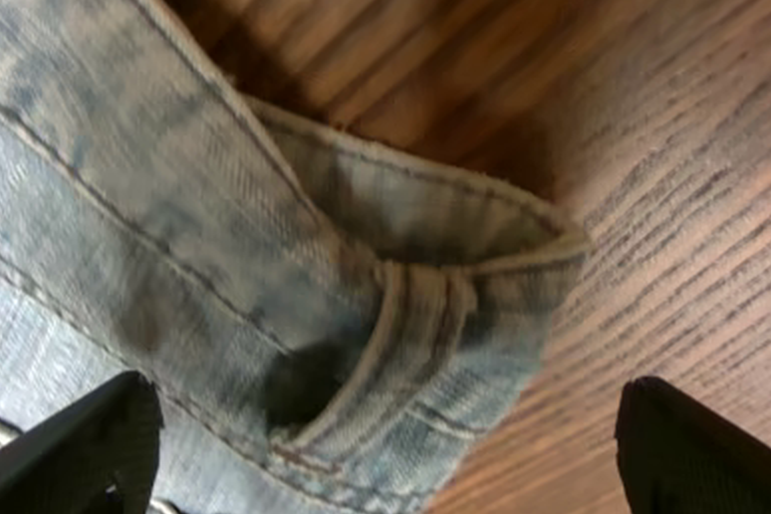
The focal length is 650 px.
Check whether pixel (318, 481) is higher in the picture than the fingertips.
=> No
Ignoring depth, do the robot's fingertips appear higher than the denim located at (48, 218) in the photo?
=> No
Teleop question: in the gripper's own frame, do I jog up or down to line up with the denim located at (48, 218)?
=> Up
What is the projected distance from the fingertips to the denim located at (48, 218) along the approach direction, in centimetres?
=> 2.0 cm
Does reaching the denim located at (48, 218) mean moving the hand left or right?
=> Left
